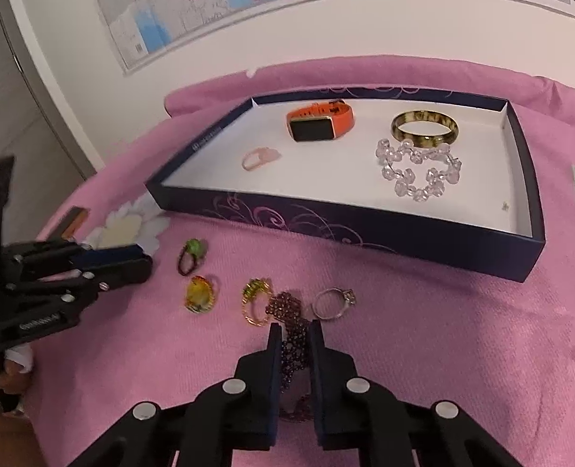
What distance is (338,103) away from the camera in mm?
275

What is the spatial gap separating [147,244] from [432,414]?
23.4 centimetres

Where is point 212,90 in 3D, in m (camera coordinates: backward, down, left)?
(-0.490, -0.276, 0.142)

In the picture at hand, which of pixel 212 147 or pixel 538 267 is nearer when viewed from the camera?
pixel 538 267

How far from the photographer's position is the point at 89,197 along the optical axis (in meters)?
0.376

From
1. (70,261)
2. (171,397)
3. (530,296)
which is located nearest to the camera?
(530,296)

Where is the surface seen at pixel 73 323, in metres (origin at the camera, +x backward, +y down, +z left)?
(-0.131, 0.050, 0.129)

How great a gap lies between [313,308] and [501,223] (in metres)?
0.125

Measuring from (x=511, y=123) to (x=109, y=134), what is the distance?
1.248m

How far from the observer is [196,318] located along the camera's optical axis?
0.158m

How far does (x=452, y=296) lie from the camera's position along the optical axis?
0.121 m

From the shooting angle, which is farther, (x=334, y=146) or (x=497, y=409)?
(x=334, y=146)

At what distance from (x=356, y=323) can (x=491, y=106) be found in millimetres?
239

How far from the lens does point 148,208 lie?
27.0 centimetres

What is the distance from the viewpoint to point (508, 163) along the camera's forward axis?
0.172 m

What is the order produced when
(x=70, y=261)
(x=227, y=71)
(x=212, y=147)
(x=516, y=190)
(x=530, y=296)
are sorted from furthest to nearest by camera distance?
(x=227, y=71), (x=212, y=147), (x=70, y=261), (x=516, y=190), (x=530, y=296)

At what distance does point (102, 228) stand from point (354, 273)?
285 mm

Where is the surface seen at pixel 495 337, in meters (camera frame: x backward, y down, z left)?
(-0.098, 0.045, -0.094)

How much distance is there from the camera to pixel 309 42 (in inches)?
13.90

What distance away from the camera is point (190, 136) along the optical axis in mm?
377

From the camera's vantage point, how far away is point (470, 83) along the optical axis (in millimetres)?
250

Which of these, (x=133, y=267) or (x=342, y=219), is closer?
(x=342, y=219)
